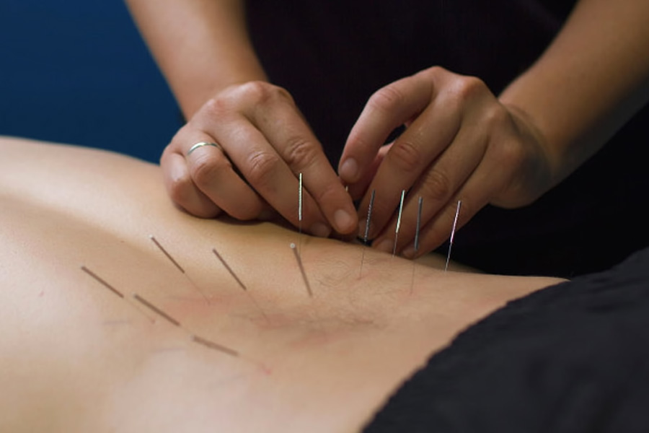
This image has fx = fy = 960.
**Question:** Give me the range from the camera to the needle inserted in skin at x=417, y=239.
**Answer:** 48 cm

